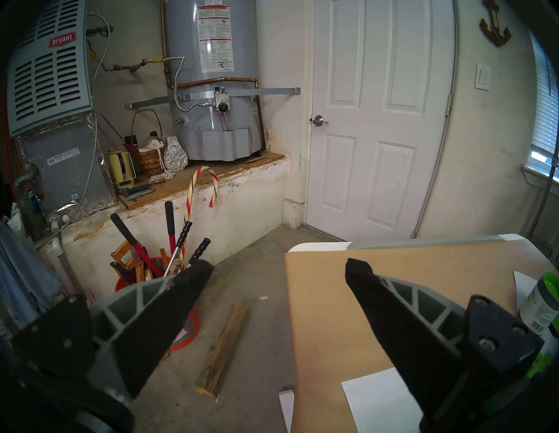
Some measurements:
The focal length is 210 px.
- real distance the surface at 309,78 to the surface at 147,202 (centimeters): 121.7
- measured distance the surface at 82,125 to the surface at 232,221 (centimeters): 97.3
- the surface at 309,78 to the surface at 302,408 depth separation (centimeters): 112.8
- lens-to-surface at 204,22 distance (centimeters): 99.9
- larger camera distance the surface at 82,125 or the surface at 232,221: surface at 232,221
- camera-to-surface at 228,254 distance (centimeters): 151.7
